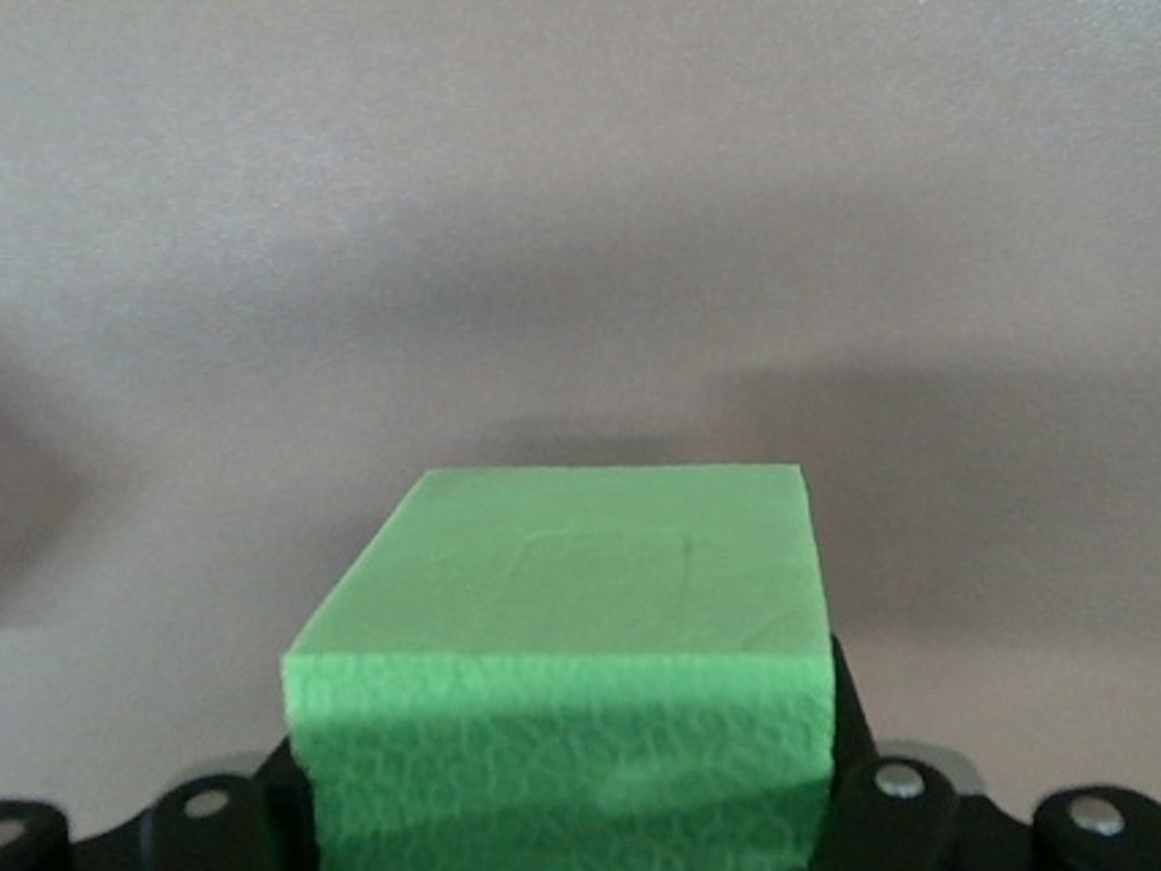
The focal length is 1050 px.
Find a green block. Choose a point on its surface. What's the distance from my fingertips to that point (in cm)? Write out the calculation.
Where the fingertips would meet: at (599, 677), depth ~ 16.4 cm
Green block: at (562, 695), depth ~ 11.1 cm
Ahead = object depth - fingertip depth = 11.1 - 16.4 = -5.3 cm
Right of the fingertips ~ 0.0 cm
Down from the fingertips ~ -1.7 cm
Distance = sqrt(ahead**2 + right**2 + down**2) = sqrt((-5.3)**2 + 0.0**2 + (-1.7)**2) = 5.6 cm
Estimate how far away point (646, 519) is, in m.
0.146
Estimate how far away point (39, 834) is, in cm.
10.3
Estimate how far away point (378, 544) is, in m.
0.143
